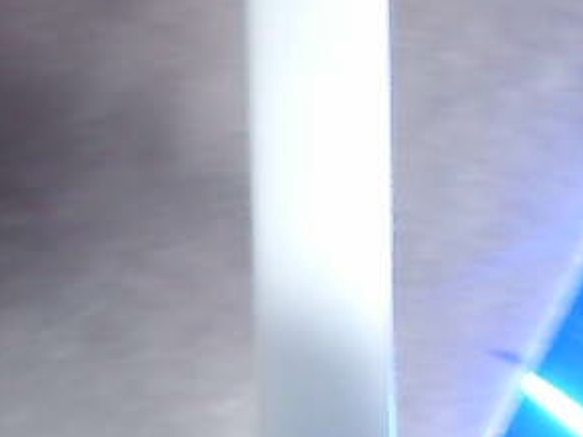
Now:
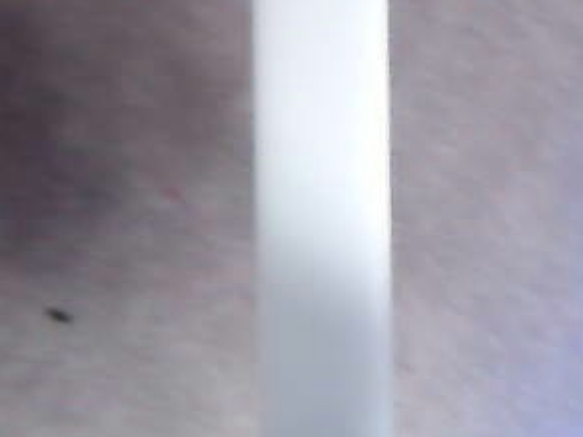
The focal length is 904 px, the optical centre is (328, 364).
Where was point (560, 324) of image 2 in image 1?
[417, 265]
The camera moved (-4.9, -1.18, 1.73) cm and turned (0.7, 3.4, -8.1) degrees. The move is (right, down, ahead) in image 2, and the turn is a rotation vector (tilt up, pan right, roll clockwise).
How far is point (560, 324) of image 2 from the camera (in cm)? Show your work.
In image 1: (417, 265)
Lens distortion: small
Corrected for the turn = (417, 265) rotated by (-0.7, -3.4, 8.1) degrees = (375, 286)
Parallax in x = 375 - 560 = -185 px
Pixels from centre = 375 - 328 = 47 px
Depth = (focal length * move right - pixels from centre * move ahead) / parallax = (904 * (-4.9) - 47 * 1.73) / (-185) = (-4429.6 - 81.31) / (-185) = -4510.91 / (-185) = 24.4 cm
